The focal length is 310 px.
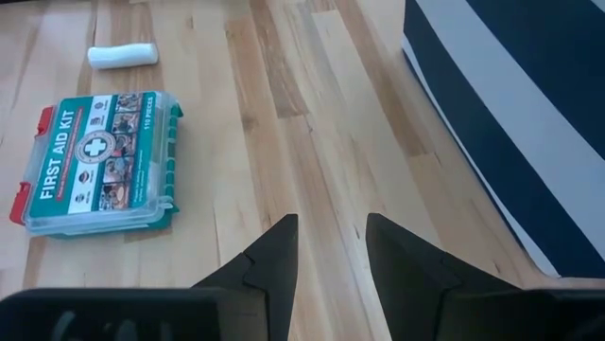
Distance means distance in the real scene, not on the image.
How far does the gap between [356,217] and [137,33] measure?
398mm

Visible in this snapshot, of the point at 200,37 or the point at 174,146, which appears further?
the point at 200,37

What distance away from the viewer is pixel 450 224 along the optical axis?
32.4 cm

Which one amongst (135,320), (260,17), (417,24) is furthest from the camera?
(260,17)

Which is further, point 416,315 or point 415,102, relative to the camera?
point 415,102

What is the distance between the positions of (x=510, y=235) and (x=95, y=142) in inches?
16.98

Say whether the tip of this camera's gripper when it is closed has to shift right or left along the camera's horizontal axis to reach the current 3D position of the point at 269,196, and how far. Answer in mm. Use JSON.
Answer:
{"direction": "left", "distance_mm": 46}

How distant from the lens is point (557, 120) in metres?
0.21

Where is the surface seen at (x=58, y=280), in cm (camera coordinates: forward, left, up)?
(28.2, 22.7, -10.0)

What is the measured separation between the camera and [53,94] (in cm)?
37.8

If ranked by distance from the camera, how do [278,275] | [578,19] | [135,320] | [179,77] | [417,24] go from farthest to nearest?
[179,77] → [417,24] → [578,19] → [278,275] → [135,320]

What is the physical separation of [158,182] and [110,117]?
8.8 cm

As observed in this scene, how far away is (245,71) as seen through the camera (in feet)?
1.34

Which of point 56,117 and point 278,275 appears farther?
point 56,117

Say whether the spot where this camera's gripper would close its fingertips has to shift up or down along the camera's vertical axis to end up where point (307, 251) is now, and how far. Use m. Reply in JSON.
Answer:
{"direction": "down", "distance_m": 0.059}

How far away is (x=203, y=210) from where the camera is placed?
31.9 centimetres

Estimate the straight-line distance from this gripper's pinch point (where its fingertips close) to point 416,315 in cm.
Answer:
4.5

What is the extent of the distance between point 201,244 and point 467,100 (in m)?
0.30

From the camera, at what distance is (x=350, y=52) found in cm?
43.4

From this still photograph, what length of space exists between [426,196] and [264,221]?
0.18 meters

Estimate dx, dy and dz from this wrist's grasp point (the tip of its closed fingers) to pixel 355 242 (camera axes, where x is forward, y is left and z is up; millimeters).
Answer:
(202, -43, -51)

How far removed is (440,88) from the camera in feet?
1.16

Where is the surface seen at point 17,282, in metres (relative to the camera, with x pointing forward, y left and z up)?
(0.279, 0.262, -0.100)

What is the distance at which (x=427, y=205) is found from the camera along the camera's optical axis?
1.090 feet

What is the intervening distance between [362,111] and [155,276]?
0.964ft

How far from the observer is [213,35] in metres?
0.44

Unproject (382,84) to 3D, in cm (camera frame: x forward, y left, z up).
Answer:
(40.8, -10.6, 11.7)
